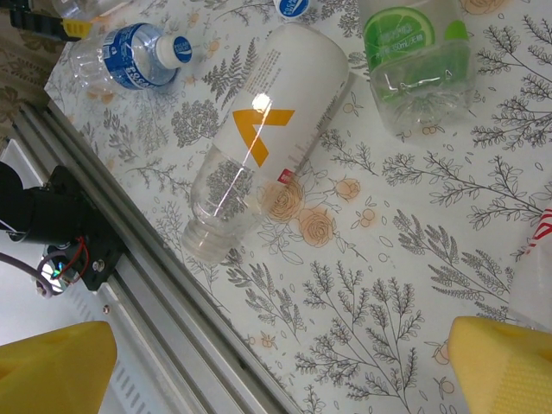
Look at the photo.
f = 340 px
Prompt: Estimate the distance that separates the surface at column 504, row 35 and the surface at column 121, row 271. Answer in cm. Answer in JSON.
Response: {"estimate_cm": 40.7}

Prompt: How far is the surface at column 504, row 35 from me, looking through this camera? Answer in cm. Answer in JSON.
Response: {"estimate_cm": 21.8}

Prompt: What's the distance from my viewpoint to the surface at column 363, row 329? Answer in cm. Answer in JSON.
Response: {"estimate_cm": 23.4}

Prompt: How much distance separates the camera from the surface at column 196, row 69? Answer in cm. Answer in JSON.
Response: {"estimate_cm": 36.9}

